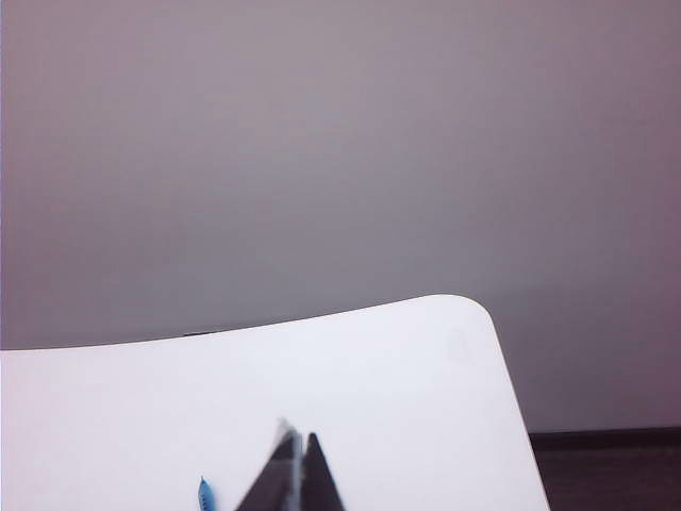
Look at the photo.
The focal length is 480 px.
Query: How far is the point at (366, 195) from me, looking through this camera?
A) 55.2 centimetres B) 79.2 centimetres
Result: B
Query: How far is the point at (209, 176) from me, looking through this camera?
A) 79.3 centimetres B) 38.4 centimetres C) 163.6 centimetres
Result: A
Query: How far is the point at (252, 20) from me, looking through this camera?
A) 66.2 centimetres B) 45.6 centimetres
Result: A
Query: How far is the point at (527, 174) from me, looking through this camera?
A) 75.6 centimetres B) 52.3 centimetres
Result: A
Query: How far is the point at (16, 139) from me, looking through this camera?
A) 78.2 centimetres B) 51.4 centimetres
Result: A
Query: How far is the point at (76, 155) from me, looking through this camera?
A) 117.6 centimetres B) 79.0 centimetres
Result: B
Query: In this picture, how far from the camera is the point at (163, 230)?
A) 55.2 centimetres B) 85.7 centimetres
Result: B
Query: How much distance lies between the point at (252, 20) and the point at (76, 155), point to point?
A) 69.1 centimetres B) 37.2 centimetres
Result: B
